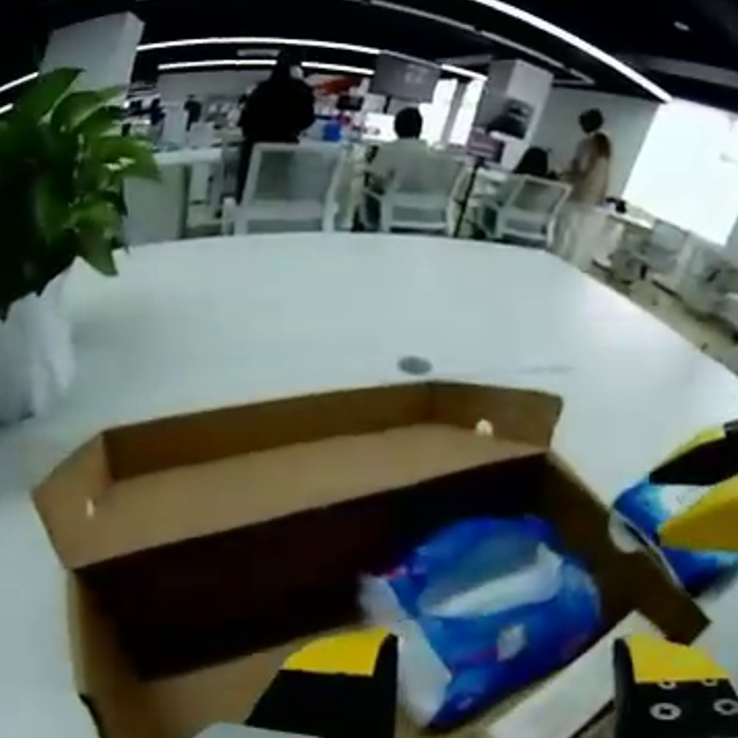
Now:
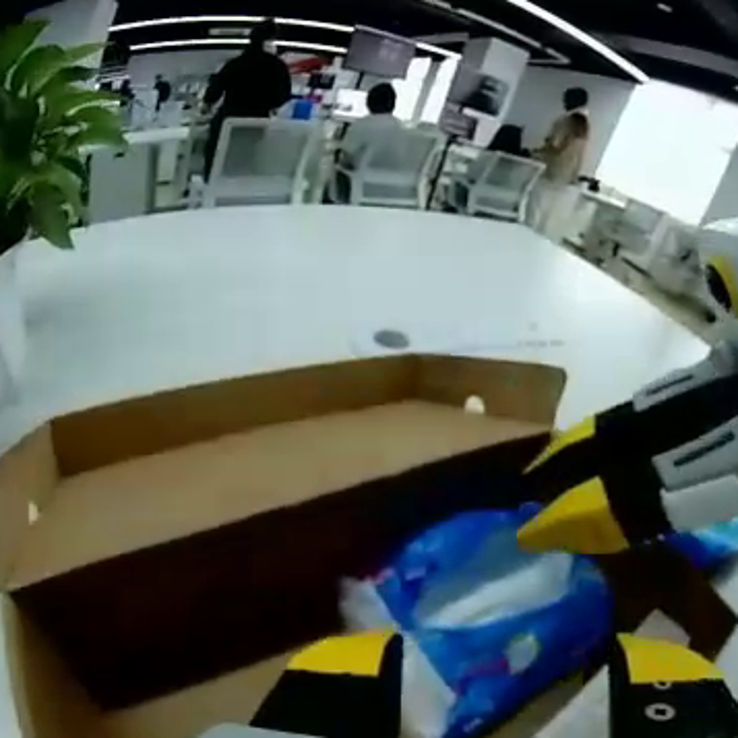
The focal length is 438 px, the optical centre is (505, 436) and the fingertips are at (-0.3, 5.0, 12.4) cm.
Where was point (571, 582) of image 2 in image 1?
[559, 583]
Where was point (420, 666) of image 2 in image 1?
[421, 650]
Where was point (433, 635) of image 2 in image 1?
[434, 622]
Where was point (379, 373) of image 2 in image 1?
[400, 397]
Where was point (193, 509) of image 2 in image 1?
[231, 509]
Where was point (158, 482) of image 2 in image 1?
[202, 487]
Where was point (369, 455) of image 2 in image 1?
[388, 469]
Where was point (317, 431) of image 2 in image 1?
[343, 447]
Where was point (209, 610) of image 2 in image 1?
[245, 592]
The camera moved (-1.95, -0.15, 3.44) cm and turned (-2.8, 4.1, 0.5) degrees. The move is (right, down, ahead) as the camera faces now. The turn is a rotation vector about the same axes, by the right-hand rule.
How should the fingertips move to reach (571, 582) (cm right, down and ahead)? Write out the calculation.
Match in image 1: (559, 583)
Lens distortion: small
Without the rotation = (559, 583) rotated by (2.8, -4.1, -0.5) degrees = (528, 558)
Parallax in x = 528 - 571 = -43 px
Pixels from centre = 528 - 505 = 23 px
Depth = (focal length * move right - pixels from centre * move ahead) / parallax = (438 * (-1.95) - 23 * 3.44) / (-43) = (-854.1 - 79.12) / (-43) = -933.22 / (-43) = 21.7 cm
Right of the camera ≈ 3.4 cm
Down from the camera ≈ 7.6 cm
Offset = (right, down, depth) - fingertips = (3.4, 7.6, 21.7) - (-0.3, 5.0, 12.4) = (3.7, 2.6, 9.3) cm
Is that point where the fingertips would close? no
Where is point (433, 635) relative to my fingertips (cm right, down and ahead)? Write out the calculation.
Match in image 1: (434, 622)
Lens distortion: large, but it has little effect on this depth
Without the rotation = (434, 622) rotated by (2.8, -4.1, -0.5) degrees = (405, 600)
Parallax in y = 600 - 635 = -35 px
Pixels from centre = 600 - 436 = 164 px
Depth = (focal length * move down - pixels from centre * move ahead) / parallax = (438 * (-0.15) - 164 * 3.44) / (-35) = (-65.7 - 564.16) / (-35) = -629.86 / (-35) = 18.0 cm
Right of the camera ≈ -3.2 cm
Down from the camera ≈ 8.9 cm
Offset = (right, down, depth) - fingertips = (-3.2, 8.9, 18.0) - (-0.3, 5.0, 12.4) = (-2.9, 3.9, 5.6) cm
Is that point where the fingertips would close? no
